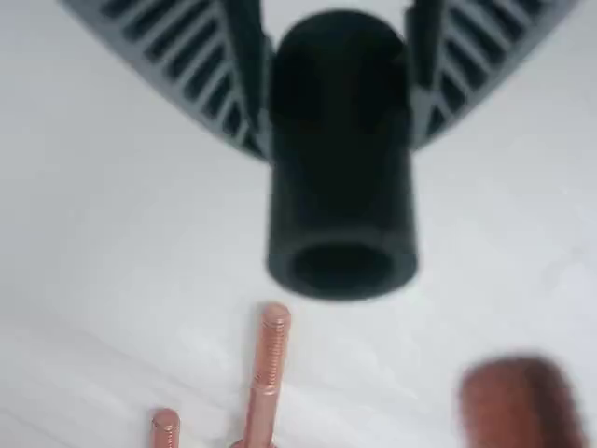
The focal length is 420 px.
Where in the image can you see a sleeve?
[340,159]

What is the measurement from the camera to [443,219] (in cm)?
22.6
